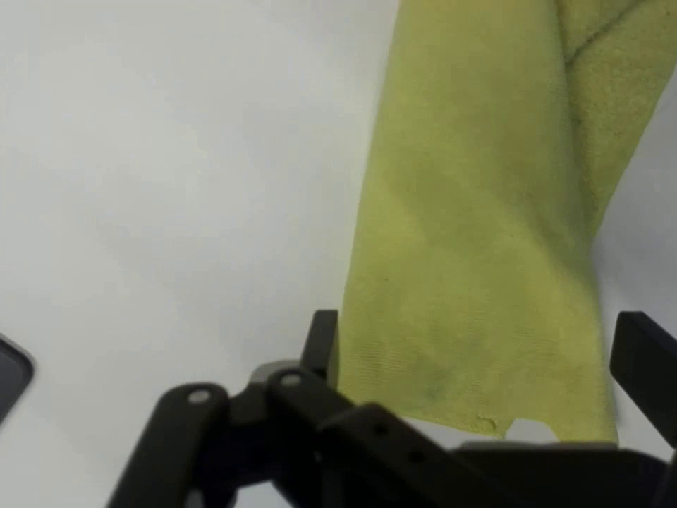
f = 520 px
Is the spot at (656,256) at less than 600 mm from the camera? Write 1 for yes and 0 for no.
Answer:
1
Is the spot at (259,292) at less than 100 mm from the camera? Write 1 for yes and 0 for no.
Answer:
0
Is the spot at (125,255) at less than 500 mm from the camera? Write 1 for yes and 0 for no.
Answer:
1
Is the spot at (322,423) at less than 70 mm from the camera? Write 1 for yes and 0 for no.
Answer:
0
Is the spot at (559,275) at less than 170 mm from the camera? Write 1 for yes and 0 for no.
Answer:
0
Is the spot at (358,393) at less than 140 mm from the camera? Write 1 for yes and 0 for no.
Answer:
0
